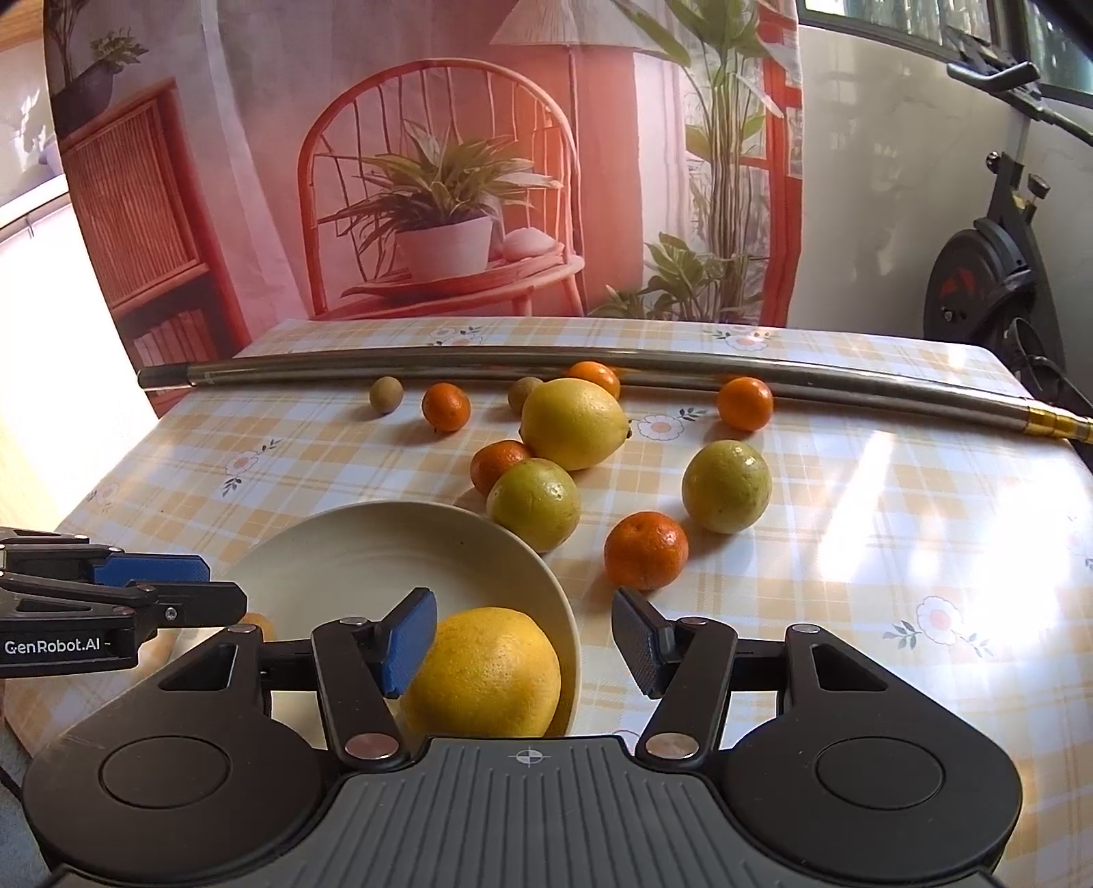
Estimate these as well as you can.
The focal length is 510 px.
With the gripper fingers opening to 2 cm, is the yellow-green fruit seen at x=533, y=501 too wide to fit between them? Yes or no?
yes

Imagine sliding the large lemon seen at x=571, y=423 to where the small orange seen at x=647, y=547 is: how far left/right, up/down and forward/back does it go, by the camera's axes?
right: 2.9 cm, down: 6.1 cm, back: 5.9 cm

